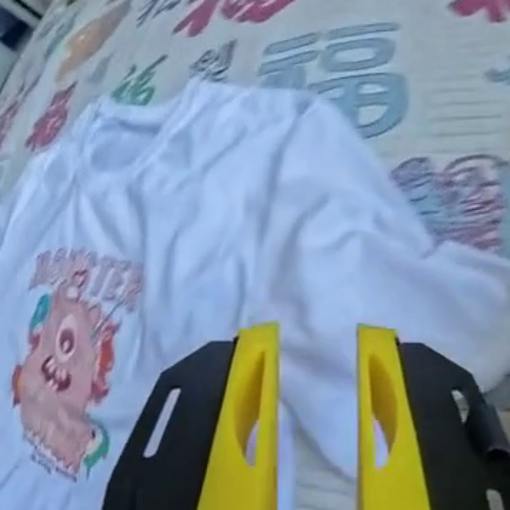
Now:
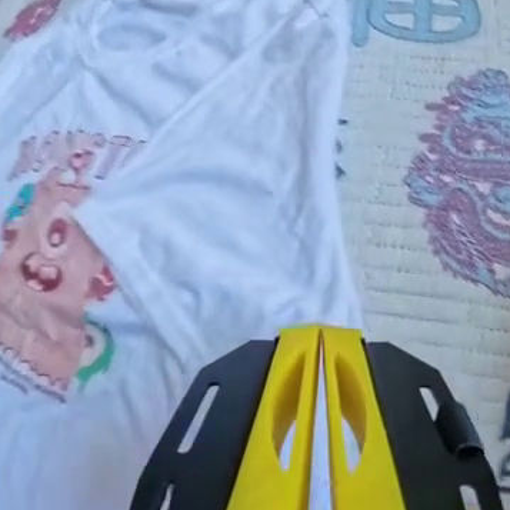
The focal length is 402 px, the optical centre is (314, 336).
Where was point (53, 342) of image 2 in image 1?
[67, 433]
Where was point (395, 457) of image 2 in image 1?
on the gripper
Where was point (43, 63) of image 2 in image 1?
[52, 181]
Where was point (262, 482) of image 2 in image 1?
moved
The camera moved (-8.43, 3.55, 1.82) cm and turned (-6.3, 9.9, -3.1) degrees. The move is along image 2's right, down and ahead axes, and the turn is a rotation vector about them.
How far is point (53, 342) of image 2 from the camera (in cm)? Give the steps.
In image 1: (67, 433)
Lens distortion: too large to triangulate
Estimated depth ~ 26.4 cm
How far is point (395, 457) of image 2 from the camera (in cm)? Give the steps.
In image 1: it moves with the camera, so can't triangulate
Estimated depth ~ 7.7 cm
